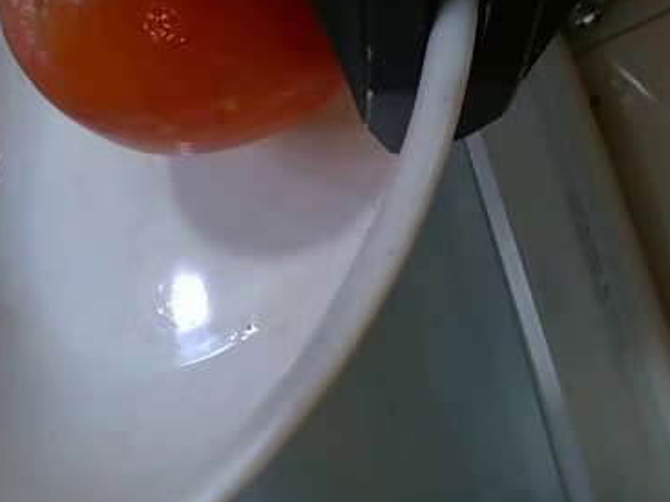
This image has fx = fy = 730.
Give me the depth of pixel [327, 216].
about 12.5 centimeters

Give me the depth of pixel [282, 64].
about 9.8 centimeters

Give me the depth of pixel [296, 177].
about 13.2 centimeters

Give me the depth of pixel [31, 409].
about 14.4 centimeters

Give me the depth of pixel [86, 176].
about 16.4 centimeters

